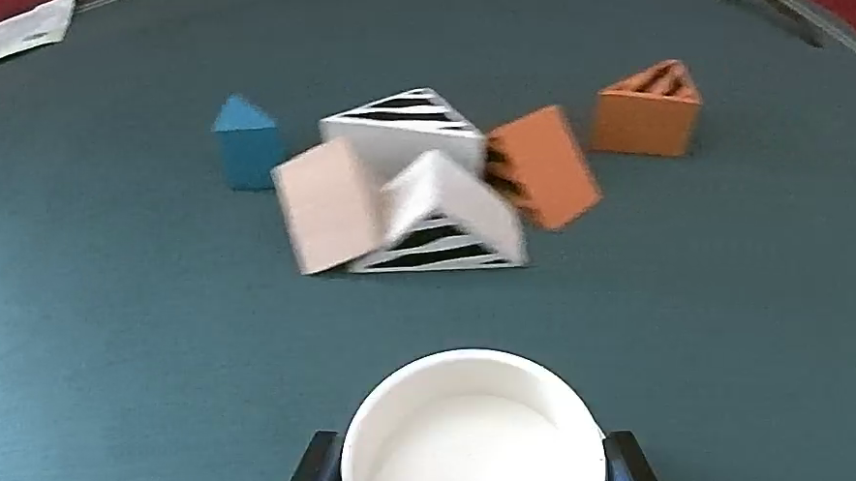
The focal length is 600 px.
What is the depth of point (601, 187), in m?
0.229
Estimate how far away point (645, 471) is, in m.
0.098
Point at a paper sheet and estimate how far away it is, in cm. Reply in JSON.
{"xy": [42, 26], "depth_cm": 35.0}
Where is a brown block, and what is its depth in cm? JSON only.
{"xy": [536, 165], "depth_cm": 20.8}
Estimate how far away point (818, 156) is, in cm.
25.8
